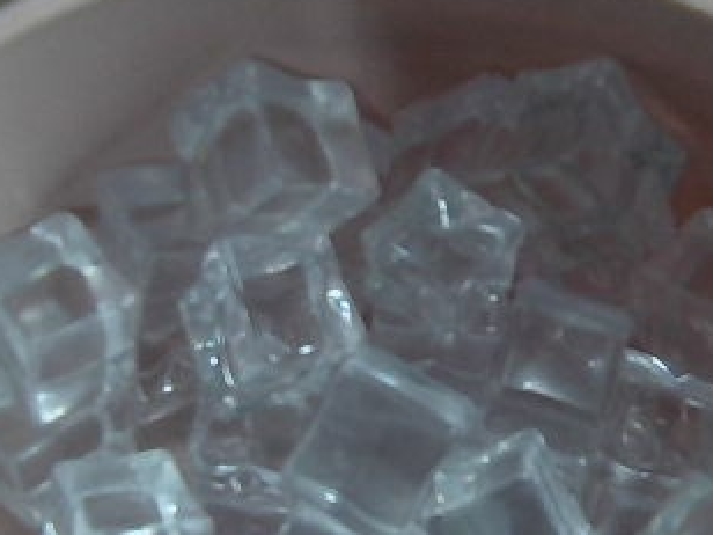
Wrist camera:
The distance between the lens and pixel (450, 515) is 0.171 metres.
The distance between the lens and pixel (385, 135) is 0.171 metres.
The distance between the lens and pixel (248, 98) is 0.165 metres.
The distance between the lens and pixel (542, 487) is 0.170 metres.
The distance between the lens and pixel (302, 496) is 0.174 metres.
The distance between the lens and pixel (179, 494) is 0.178 metres.
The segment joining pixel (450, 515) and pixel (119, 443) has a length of 0.055 metres.
